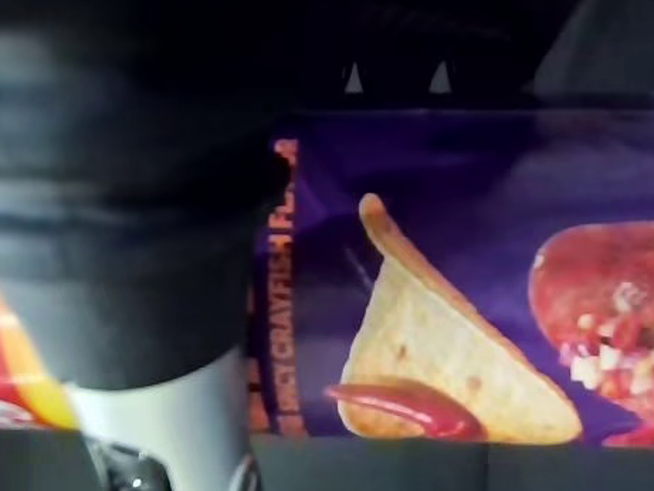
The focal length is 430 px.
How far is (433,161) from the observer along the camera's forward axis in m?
0.072

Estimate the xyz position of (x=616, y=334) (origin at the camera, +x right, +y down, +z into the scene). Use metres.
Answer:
(0.048, 0.015, 0.071)

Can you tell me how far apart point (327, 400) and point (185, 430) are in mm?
26

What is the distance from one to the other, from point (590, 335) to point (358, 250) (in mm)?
41

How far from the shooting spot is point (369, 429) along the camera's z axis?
0.256 ft

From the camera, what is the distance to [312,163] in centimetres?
7.2

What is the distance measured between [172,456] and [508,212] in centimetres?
6.6

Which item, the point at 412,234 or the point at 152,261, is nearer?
the point at 152,261

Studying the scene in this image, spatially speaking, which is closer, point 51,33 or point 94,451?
point 51,33

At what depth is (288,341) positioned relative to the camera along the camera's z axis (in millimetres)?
75

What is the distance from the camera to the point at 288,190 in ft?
0.233

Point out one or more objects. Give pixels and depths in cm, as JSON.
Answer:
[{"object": "purple can", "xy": [471, 274], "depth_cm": 7.2}]

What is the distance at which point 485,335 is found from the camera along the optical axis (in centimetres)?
7.4

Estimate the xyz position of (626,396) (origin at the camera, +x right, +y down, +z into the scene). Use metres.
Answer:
(0.052, 0.026, 0.073)

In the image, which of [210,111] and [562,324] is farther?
[562,324]

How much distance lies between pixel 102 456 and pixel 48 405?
2.2 cm

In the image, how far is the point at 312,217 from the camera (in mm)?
71

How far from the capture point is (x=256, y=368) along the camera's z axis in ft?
0.252
